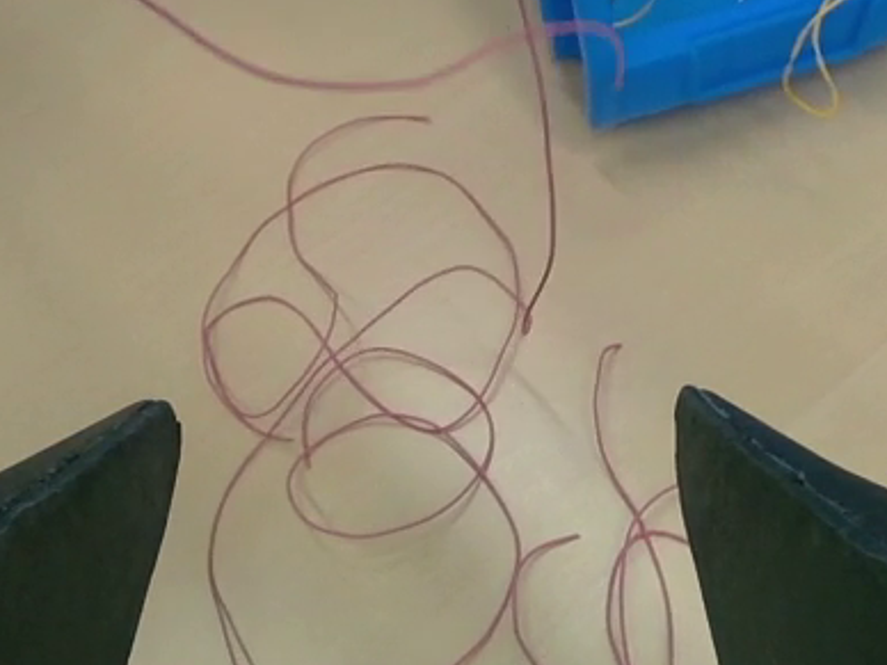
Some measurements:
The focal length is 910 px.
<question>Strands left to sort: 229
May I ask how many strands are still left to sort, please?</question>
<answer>There are 229 strands left to sort.</answer>
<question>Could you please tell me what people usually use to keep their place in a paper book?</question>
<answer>People usually use a bookmark to keep their place.</answer>
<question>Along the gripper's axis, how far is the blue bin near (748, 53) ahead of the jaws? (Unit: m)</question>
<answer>about 0.211 m</answer>
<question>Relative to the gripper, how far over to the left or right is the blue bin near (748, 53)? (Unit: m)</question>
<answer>right 0.118 m</answer>
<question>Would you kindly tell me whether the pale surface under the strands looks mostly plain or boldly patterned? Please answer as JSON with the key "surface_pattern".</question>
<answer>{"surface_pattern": "mostly plain"}</answer>
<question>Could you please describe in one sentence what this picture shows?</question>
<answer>Several thin, curling strands lie loosely on a pale surface between two dark gripper fingers, with part of a plastic container in an upper corner.</answer>
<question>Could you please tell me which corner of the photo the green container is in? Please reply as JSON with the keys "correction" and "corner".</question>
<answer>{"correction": "The container is blue, not green.", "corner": "top right"}</answer>
